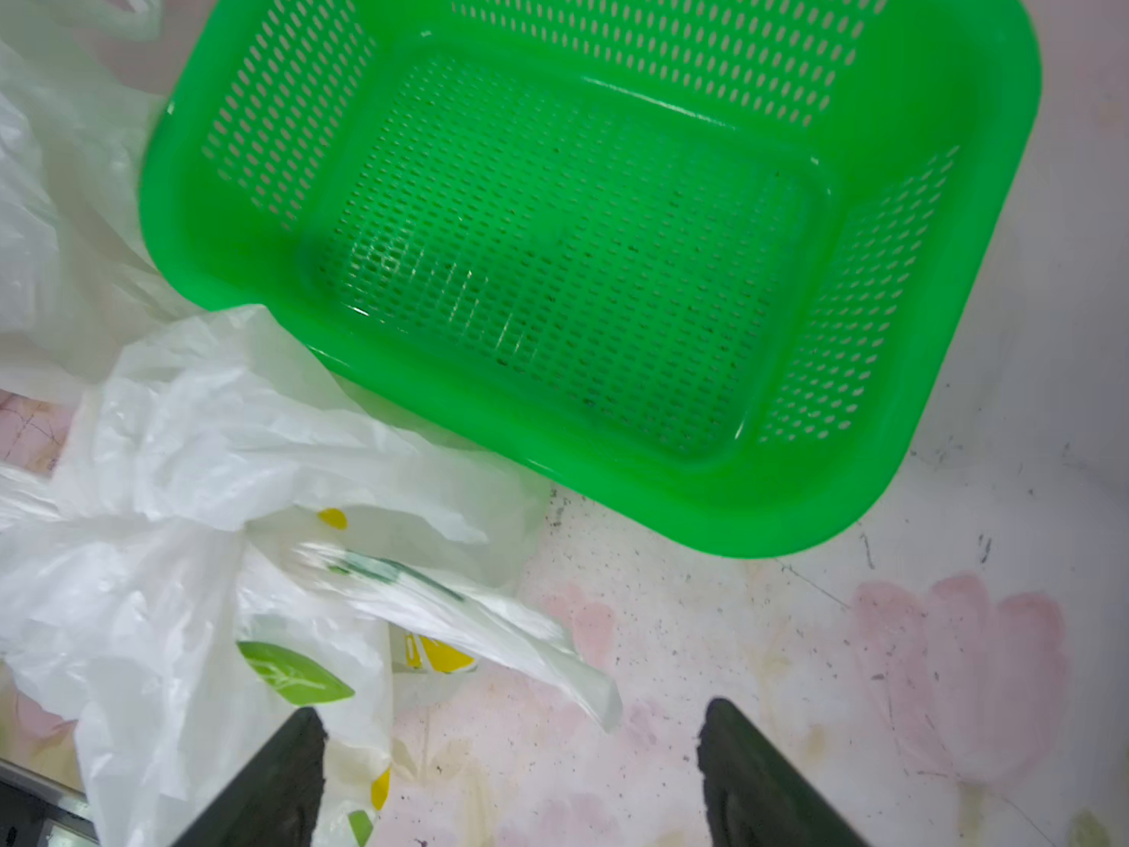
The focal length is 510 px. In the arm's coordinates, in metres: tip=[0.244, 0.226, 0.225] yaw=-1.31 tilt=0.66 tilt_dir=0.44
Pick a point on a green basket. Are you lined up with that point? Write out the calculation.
Green basket: pixel (617, 223)
Where the gripper would land if lowered straight down: (538, 653)
Offset right in the picture: about 0.040 m
Offset up in the picture: about 0.214 m
Picture right, in the arm's axes = (cos(yaw), sin(yaw)) = (cos(-1.31), sin(-1.31)) = (0.258, -0.966)
Picture up, in the arm's axes = (-sin(yaw), cos(yaw)) = (0.966, 0.258)
Move = offset right * picture right + offset up * picture up = 0.040 * (0.258, -0.966) + 0.214 * (0.966, 0.258) = (0.217, 0.017) m
Goal = tip + move = (0.244, 0.226) + (0.217, 0.017) = (0.461, 0.243) m
Length of the move = sqrt(0.217^2 + 0.017^2) = 0.218 m
Lined up (within 0.02 m)? 0.218 >= 0.02, so no
